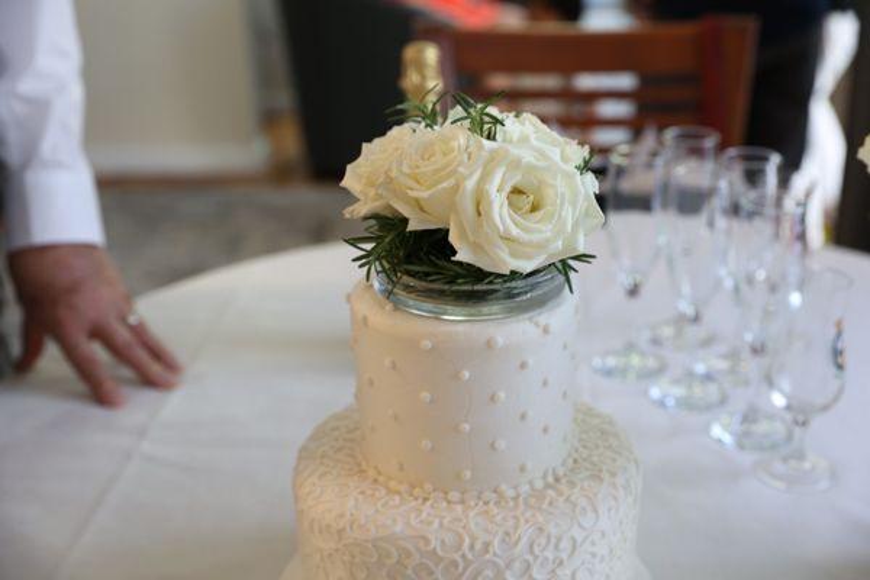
Checking the champagne flute at [753, 286] against the glass jar, the farther from the camera turns out to be the champagne flute.
In reality, the floral arrangement at [471, 196] is 146 millimeters wide.
Of the floral arrangement at [471, 196] and the chair backrest, nearest the camera position is the floral arrangement.
At its longest, the champagne flute at [753, 286] measures roughly 247 millimeters.
